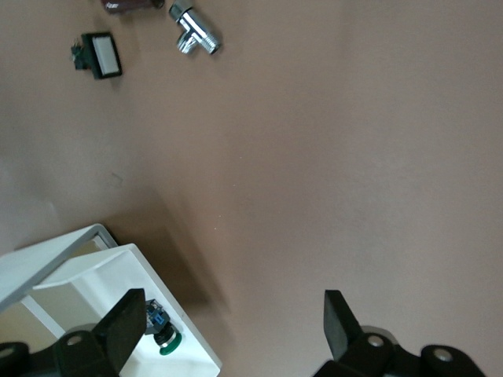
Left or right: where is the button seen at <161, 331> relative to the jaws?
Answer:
It's left for the button seen at <161, 331>.
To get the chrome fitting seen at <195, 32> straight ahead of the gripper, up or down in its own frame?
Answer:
Move the gripper up.
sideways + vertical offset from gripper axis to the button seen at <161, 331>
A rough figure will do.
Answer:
It's 13 centimetres to the left and 17 centimetres down.
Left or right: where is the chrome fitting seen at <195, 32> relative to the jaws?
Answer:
It's left for the chrome fitting seen at <195, 32>.
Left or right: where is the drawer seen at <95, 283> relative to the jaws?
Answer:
It's left for the drawer seen at <95, 283>.
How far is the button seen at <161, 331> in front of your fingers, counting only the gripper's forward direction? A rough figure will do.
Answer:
About 27 centimetres, forward only.
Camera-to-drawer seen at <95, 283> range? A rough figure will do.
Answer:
Depth: 48 centimetres.
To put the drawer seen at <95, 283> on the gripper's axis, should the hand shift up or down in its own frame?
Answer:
In the gripper frame, the vertical direction toward the drawer seen at <95, 283> is down.
